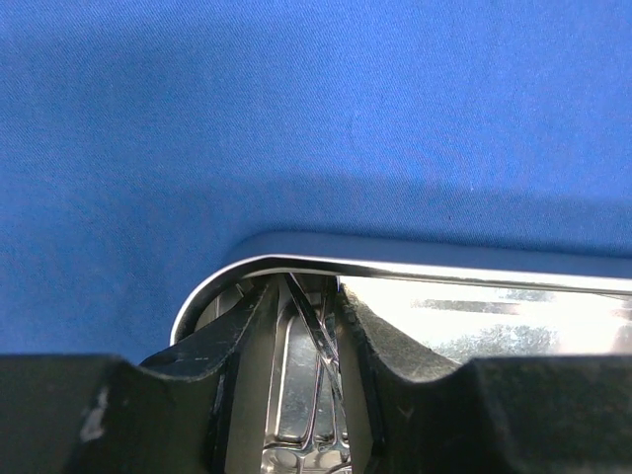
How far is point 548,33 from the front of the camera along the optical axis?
12.9 centimetres

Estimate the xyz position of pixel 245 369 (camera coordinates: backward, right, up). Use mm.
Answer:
(-80, -13, -27)

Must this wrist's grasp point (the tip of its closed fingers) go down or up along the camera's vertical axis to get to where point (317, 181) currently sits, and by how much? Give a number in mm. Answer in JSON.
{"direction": "up", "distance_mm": 40}

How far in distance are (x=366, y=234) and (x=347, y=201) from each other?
0.015m

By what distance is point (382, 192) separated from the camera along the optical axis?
0.464ft

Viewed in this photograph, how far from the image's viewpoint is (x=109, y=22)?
11.6 cm

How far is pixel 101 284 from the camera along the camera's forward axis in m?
0.143

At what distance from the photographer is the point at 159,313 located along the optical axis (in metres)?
0.149

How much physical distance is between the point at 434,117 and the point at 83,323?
0.151 metres

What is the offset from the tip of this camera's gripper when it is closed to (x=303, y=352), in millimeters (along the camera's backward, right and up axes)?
(-15, 0, -29)

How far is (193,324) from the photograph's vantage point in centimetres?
11.1

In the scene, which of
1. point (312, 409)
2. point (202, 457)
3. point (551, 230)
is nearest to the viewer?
point (202, 457)

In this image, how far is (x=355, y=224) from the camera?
0.145 meters

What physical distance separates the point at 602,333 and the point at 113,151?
0.214 m

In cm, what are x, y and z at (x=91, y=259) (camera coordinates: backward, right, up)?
(-13.9, -7.9, -0.7)

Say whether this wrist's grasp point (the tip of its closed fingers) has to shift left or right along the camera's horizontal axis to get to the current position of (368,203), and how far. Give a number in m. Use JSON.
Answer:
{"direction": "right", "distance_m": 0.024}

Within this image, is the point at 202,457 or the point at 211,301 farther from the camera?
the point at 211,301

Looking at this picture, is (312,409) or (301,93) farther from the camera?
(312,409)

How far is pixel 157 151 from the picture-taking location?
12.9cm

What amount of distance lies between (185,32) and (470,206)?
116 mm

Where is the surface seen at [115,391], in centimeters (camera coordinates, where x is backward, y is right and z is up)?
(-3.4, -1.7, -1.4)

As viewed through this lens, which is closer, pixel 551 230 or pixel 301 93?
pixel 301 93

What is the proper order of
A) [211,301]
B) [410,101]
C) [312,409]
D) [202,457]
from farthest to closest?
[312,409] → [410,101] → [211,301] → [202,457]

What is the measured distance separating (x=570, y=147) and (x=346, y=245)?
0.093 metres

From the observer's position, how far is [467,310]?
0.160 metres

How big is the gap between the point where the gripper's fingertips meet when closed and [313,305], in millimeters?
11

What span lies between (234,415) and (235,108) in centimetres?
9.5
